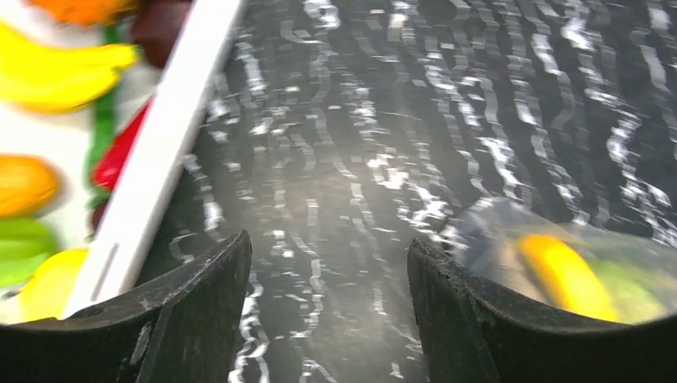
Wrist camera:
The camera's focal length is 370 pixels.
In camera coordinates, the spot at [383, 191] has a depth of 0.40 m.
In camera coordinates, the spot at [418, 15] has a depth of 0.43 m.
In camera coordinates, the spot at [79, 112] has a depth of 0.35 m.
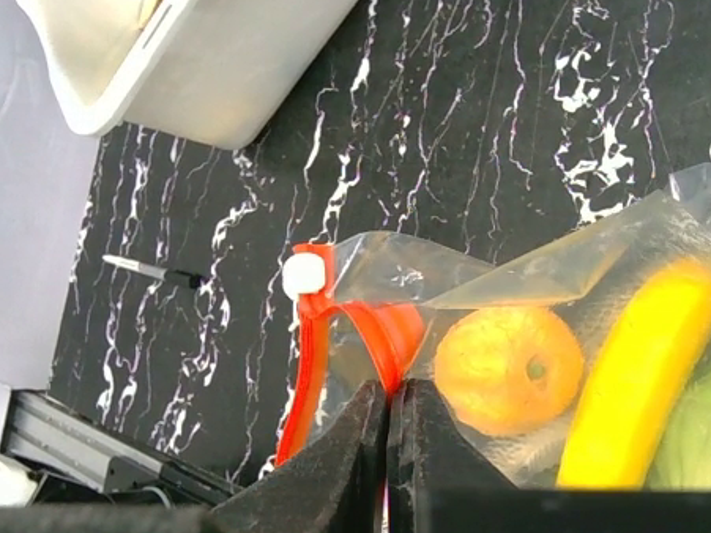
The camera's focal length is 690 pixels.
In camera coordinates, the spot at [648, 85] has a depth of 0.39 m.
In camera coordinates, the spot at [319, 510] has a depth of 0.08 m.
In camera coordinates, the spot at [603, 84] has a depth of 0.41 m.
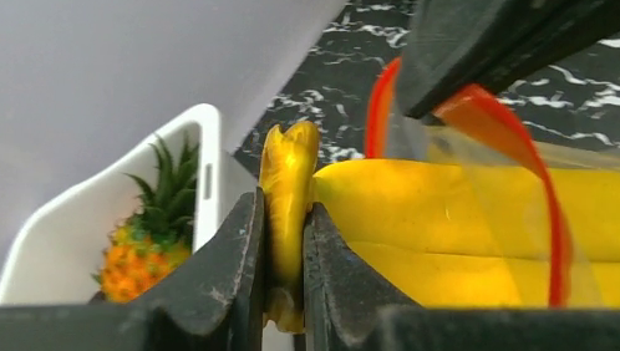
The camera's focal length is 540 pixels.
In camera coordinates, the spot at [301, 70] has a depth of 0.70 m.
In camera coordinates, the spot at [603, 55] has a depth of 0.45 m.
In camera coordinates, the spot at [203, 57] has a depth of 0.66 m.
